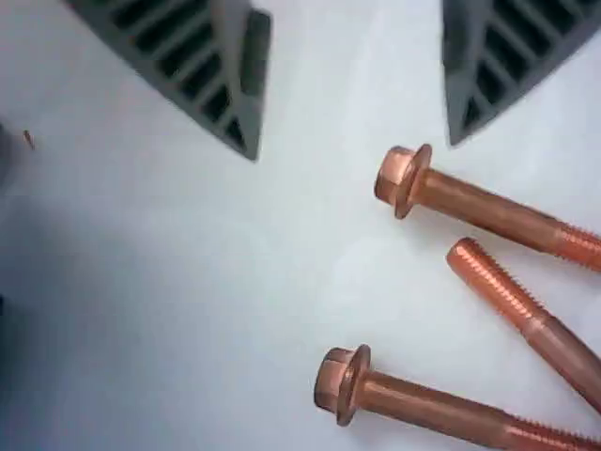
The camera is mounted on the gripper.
I'd like the distance from the camera to the spot at pixel (14, 136). (Unit: centimeters) Just the number. -> 21
